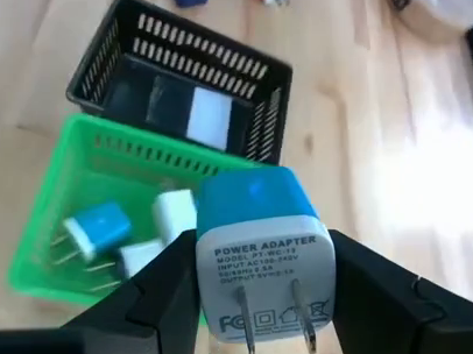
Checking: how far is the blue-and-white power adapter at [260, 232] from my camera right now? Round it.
9 cm
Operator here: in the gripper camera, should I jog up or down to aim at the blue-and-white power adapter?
up
